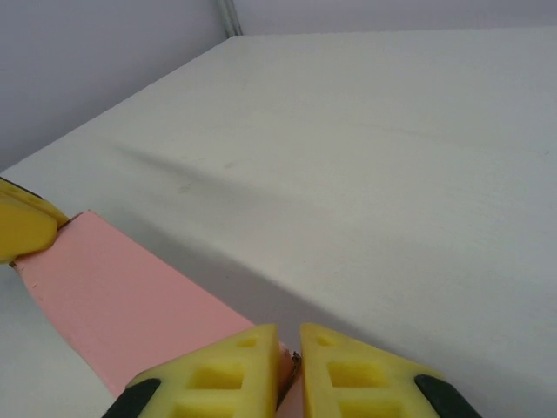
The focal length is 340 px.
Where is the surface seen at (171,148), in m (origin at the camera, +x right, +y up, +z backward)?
(-0.136, 0.075, -0.425)

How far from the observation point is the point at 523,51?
1.258ft

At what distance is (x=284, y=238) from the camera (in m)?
0.266

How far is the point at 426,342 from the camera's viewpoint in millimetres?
183

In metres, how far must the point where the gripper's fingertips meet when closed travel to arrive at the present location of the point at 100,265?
0.094

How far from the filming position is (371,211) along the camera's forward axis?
0.264 m

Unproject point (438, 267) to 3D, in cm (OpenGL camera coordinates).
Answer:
(10.0, -3.8, -21.4)

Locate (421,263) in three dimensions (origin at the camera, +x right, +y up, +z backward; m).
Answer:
(0.092, -0.036, -0.220)

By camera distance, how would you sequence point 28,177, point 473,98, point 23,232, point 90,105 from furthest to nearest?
point 90,105 → point 28,177 → point 473,98 → point 23,232

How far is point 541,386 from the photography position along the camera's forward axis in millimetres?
157

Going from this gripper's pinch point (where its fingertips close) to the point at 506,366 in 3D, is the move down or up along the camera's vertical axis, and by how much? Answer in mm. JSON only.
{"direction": "down", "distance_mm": 42}

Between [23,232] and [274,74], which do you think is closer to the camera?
[23,232]

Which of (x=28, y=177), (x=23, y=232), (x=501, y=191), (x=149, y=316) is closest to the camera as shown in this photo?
(x=149, y=316)

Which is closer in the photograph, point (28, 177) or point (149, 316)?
point (149, 316)

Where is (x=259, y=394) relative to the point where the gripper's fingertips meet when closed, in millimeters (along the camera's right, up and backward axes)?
(-5, 2, 33)

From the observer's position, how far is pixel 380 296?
0.210 m

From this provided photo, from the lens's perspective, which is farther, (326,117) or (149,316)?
(326,117)

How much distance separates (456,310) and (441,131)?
18.6cm

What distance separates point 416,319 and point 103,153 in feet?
1.460

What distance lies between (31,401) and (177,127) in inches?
13.58

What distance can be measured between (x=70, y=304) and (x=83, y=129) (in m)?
0.517

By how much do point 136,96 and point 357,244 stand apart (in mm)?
541

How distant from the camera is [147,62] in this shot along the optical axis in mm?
651

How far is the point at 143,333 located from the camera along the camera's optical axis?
0.114m

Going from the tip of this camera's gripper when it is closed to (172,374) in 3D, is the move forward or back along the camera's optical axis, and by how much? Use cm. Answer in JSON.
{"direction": "back", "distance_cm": 2.7}

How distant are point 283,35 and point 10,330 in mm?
633

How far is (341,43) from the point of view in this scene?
0.550m
